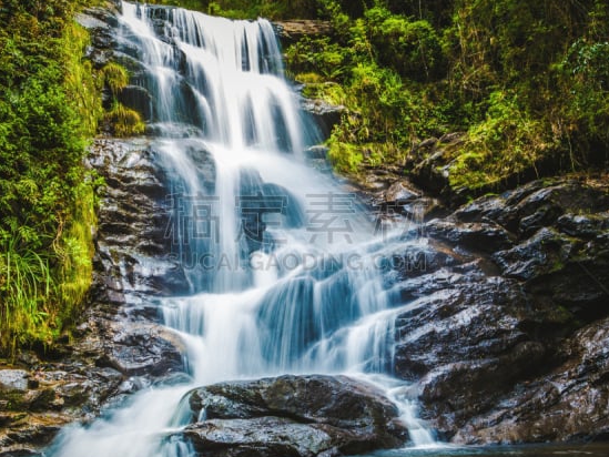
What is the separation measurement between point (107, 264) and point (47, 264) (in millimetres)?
1072

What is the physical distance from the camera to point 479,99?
1143 centimetres

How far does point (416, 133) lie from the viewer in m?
11.8

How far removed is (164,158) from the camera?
29.3 ft

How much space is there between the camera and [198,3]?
18.5 metres

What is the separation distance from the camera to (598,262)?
6.33 metres

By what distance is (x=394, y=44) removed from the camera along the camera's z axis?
529 inches

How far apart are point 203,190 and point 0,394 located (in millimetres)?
4993

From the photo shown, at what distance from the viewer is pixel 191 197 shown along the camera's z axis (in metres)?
8.78

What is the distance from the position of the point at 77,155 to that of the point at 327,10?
10221 mm

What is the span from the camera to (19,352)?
18.2 feet

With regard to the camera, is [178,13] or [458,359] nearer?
[458,359]

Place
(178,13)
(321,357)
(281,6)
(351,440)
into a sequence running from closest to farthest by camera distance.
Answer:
1. (351,440)
2. (321,357)
3. (178,13)
4. (281,6)

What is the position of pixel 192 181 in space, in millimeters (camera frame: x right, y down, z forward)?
(-2142, -898, 8968)

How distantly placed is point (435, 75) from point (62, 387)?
11598mm

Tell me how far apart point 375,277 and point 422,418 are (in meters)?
2.46

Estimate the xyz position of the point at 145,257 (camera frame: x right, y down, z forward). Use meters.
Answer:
(-2.57, 0.48, 7.58)

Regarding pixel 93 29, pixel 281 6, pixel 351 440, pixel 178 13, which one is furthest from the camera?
pixel 281 6

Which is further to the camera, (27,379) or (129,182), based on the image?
(129,182)

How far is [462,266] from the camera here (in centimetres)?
692

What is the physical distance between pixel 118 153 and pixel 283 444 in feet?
20.3

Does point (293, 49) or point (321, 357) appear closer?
point (321, 357)

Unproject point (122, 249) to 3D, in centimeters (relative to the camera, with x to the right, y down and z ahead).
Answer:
(-291, 33, 747)
